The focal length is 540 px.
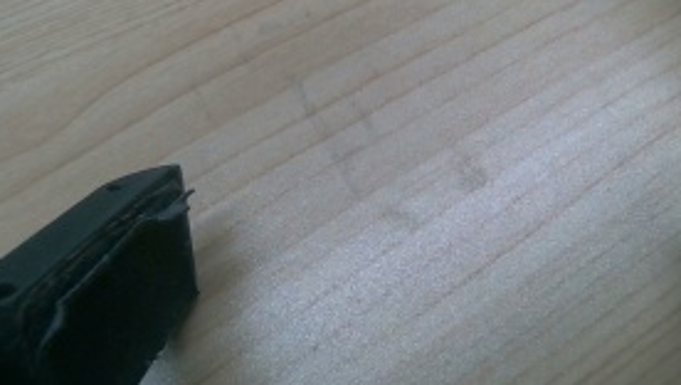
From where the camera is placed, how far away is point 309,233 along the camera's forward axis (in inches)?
4.13

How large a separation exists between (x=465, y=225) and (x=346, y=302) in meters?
0.03

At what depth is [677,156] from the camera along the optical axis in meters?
0.10

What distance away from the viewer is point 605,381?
9.0 centimetres

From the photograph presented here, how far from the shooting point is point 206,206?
0.358ft

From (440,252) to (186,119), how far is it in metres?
0.06

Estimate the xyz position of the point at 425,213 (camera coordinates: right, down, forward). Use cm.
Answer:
(1.7, 0.4, 10.4)

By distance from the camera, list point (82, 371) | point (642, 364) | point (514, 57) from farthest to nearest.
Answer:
point (514, 57) → point (642, 364) → point (82, 371)

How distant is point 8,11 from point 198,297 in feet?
0.29

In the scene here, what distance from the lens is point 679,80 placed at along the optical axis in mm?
108

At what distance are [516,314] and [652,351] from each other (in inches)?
0.95

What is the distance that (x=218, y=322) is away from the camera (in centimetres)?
10.1

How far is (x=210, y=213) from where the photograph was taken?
0.11m

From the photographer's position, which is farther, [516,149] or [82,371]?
[516,149]

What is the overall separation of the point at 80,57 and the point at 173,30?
0.02 meters

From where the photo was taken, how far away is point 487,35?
0.382 ft

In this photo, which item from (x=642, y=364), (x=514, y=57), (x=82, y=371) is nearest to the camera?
(x=82, y=371)

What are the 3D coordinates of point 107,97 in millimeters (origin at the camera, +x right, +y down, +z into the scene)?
(-50, -21, 121)

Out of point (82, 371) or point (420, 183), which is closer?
point (82, 371)

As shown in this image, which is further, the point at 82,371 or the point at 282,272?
the point at 282,272

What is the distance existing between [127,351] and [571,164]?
84 mm

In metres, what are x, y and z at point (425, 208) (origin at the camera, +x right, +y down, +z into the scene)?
(0.017, 0.003, 0.104)

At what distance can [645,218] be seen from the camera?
0.10m
